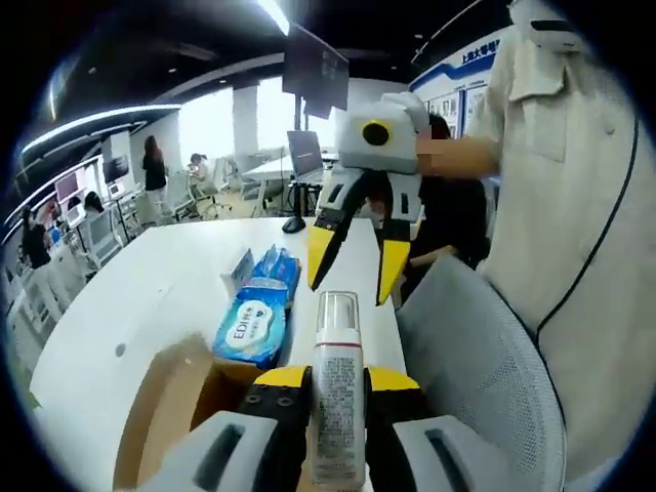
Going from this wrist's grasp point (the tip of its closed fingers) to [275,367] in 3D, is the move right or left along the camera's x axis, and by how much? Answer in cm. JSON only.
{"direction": "left", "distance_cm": 9.9}

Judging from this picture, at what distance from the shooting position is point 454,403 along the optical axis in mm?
237

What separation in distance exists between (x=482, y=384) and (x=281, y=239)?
25.36 inches

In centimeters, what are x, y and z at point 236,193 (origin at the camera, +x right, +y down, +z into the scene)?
(-188.1, -135.4, 349.7)

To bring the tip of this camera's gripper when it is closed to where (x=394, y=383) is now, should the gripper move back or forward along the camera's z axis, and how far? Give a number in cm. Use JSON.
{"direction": "back", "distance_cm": 3.8}

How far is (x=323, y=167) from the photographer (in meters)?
1.144

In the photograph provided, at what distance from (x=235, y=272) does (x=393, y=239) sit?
0.382 m

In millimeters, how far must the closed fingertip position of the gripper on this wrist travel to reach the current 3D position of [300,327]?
276

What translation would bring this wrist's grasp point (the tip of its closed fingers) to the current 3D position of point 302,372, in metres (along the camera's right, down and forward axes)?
(-0.015, 0.001, -0.028)

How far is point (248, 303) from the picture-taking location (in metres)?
0.378

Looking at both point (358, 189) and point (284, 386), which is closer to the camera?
point (284, 386)

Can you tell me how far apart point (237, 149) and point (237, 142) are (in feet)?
0.444

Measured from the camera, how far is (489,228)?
0.831 meters

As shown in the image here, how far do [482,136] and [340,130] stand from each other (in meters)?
0.284

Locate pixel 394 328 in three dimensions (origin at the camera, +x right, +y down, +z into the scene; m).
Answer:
(0.104, 0.116, 0.384)

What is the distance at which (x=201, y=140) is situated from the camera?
3.332 m

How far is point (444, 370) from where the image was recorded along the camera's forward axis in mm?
283

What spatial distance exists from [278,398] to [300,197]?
1053 mm

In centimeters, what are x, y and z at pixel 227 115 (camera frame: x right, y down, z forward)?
(-228.6, -310.7, 317.6)

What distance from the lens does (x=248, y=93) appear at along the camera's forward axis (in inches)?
118.35

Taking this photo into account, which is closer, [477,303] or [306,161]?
[477,303]

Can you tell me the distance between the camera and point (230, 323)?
335 millimetres

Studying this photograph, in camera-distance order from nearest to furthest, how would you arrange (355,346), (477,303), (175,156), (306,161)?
(355,346), (477,303), (306,161), (175,156)

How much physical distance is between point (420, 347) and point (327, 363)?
0.299 meters

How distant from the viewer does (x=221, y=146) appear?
3.496m

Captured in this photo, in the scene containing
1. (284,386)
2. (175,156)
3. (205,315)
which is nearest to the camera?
(284,386)

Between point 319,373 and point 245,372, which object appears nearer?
point 319,373
